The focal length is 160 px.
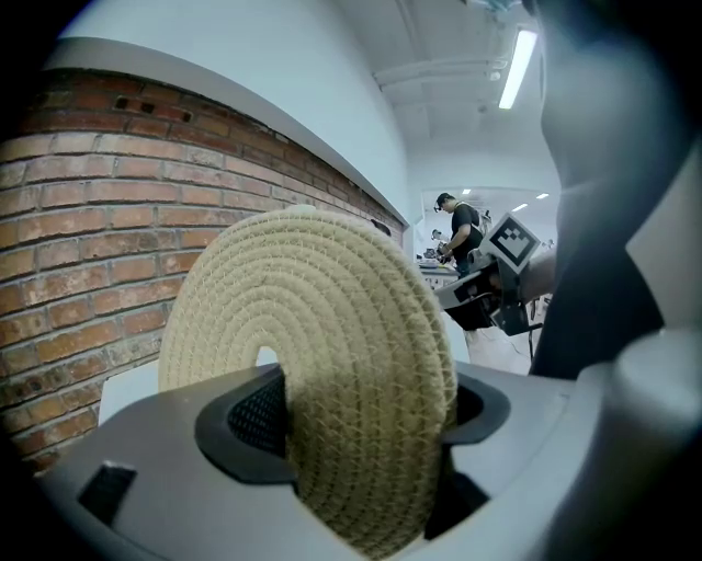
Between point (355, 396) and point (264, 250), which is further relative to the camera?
point (264, 250)

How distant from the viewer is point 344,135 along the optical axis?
0.693 metres

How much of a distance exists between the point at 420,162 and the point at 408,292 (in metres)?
3.470

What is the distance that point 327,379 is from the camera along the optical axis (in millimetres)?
83

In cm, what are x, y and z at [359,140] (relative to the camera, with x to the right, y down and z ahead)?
(3.5, -86.5, 84.2)

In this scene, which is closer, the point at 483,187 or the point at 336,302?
the point at 336,302

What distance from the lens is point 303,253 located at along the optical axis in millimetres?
100

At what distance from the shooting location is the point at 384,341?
8.1cm

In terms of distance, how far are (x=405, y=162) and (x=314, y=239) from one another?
3.211 m

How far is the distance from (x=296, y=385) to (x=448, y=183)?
3.359 m

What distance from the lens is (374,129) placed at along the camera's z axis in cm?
108.0

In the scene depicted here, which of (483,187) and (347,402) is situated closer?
(347,402)

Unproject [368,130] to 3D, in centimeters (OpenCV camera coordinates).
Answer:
(10.5, -109.1, 95.9)

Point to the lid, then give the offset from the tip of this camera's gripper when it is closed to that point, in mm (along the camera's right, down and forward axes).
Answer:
(328, 373), offset (-22, -3, -27)

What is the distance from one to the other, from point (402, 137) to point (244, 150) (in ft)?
9.767

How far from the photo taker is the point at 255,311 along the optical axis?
3.93 inches

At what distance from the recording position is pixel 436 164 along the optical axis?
2.418 metres

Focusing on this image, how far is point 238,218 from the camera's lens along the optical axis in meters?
0.440
